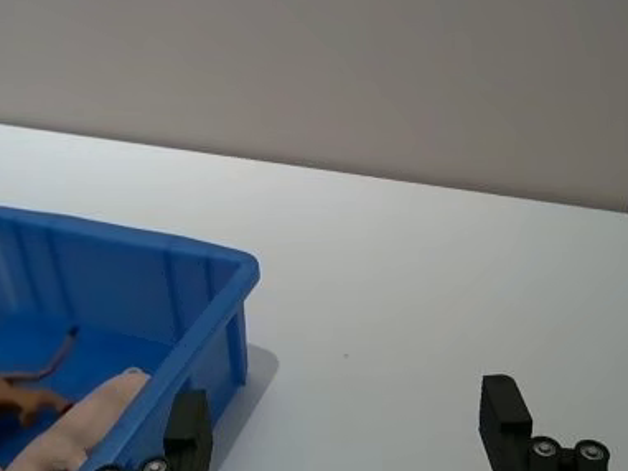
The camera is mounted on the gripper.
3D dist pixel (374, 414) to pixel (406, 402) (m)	0.019
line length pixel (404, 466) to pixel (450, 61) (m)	0.304
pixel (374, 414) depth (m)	0.336
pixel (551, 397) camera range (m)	0.343
